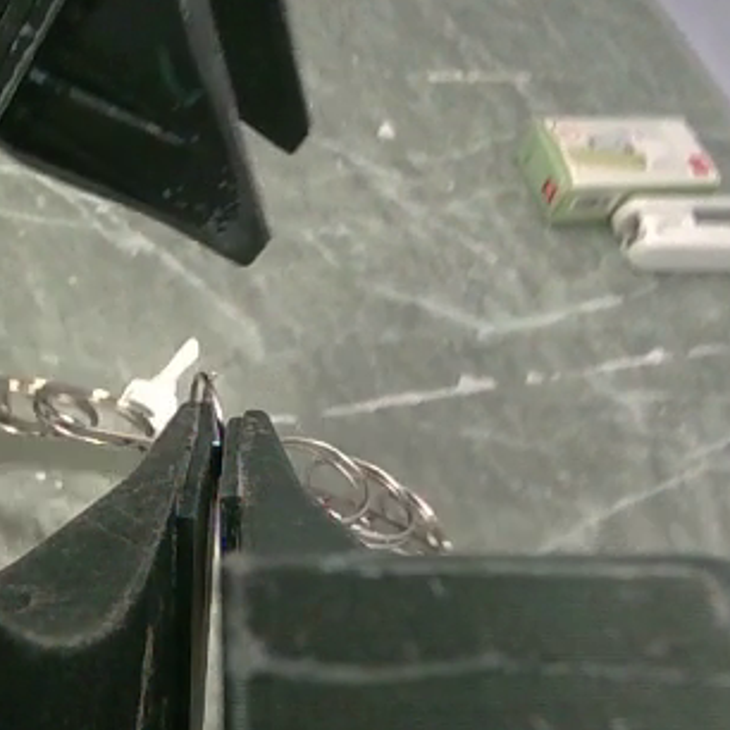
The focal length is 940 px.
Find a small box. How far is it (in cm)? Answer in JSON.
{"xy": [583, 163], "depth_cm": 54.9}
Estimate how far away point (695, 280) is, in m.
0.57
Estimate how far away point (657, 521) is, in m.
0.47
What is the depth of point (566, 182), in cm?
54.4
